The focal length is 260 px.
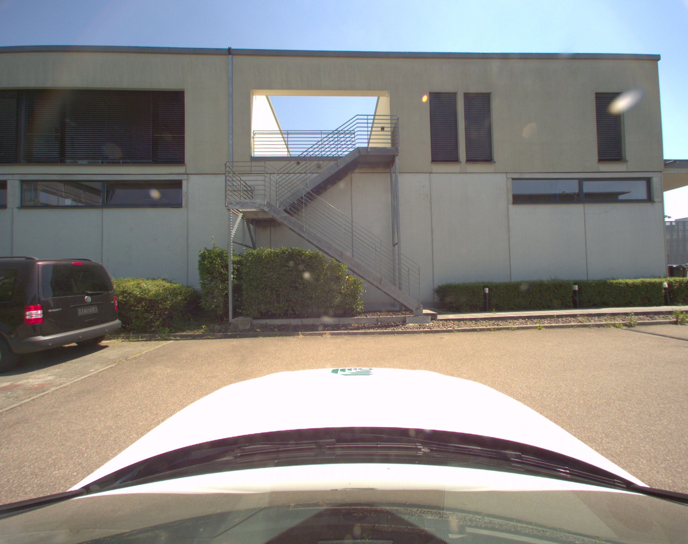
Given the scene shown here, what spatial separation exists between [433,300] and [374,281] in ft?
11.1

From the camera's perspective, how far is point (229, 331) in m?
6.37

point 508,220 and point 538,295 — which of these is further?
point 508,220

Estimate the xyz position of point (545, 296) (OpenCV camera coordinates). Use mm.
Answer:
(6250, 824, 8181)

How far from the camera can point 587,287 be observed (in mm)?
8208

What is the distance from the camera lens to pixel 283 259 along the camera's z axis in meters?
6.74

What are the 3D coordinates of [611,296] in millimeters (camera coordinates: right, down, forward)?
(8418, 809, 8245)

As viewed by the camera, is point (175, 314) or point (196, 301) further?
point (196, 301)

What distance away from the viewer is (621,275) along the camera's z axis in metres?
9.53

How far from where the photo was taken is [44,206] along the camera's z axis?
31.1 ft

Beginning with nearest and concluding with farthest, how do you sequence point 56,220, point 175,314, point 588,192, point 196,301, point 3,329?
point 3,329
point 175,314
point 196,301
point 56,220
point 588,192

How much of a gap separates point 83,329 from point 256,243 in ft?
16.1

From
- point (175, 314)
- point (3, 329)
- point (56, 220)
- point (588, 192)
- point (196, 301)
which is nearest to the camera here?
point (3, 329)

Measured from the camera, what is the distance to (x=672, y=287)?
27.4 feet

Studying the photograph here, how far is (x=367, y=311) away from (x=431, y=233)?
12.6ft

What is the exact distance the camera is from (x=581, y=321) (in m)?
6.71

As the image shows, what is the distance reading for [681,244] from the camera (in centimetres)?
4740

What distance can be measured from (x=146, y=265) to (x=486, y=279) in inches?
474

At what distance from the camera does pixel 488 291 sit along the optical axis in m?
8.22

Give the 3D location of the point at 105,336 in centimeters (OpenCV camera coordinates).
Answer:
(-545, 146, 577)

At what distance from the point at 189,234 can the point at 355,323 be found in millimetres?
6682

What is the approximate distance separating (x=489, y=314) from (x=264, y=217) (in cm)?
717

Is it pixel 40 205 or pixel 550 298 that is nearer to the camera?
pixel 550 298
